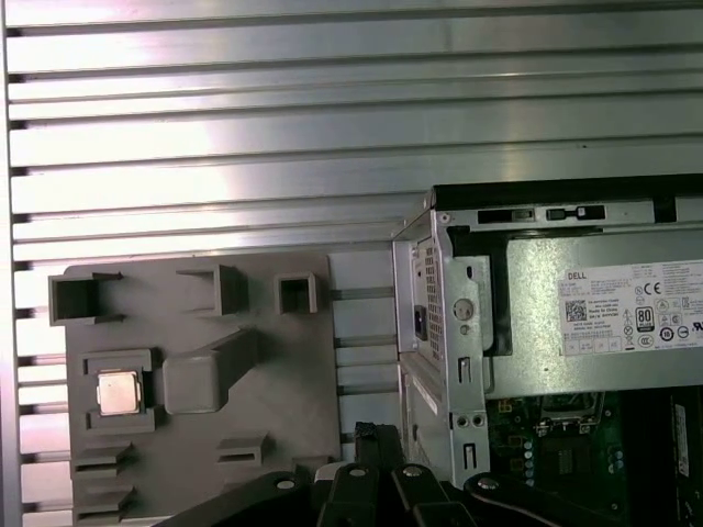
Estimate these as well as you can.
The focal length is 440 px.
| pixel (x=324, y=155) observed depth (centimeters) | 37.0 |
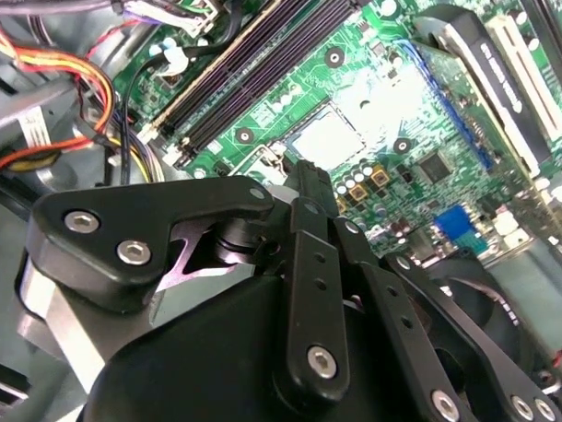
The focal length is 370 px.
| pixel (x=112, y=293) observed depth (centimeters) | 6.7 |
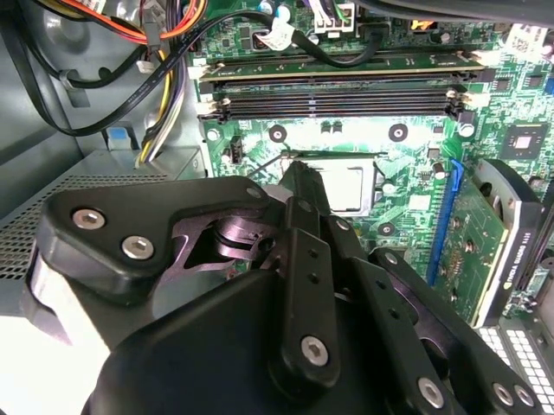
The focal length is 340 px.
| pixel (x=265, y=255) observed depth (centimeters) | 11.6 |
